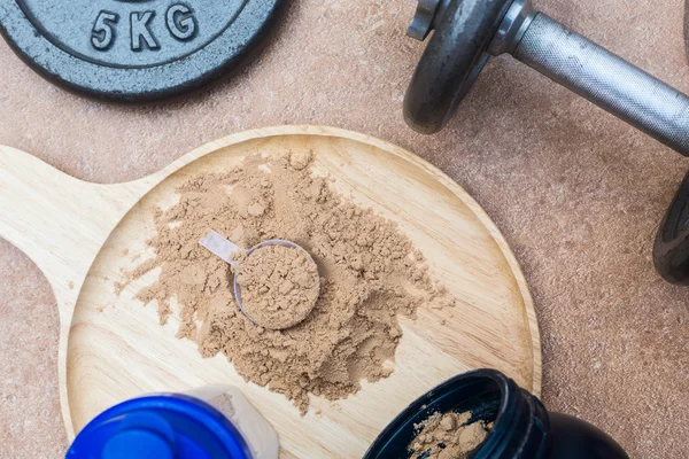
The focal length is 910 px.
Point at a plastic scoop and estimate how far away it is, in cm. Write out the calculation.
Pixel: (231, 258)
Edge pixels: (208, 231), (306, 317)
Span in the image = sqrt((306 - 208)**2 + (317 - 231)**2) = 130 px
Actual span ~ 8.0 cm
Distance = focal length * actual span / span in the image = 910 * 8.0 / 130 = 56.0 cm
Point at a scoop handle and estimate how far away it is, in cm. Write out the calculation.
Pixel: (221, 247)
Edge pixels: (203, 235), (235, 257)
Span in the image = sqrt((235 - 203)**2 + (257 - 235)**2) = 39 px
Actual span ~ 2.4 cm
Distance = focal length * actual span / span in the image = 910 * 2.4 / 39 = 56.0 cm
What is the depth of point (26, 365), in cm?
61.5
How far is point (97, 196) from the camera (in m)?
0.573
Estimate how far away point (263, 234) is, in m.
0.569
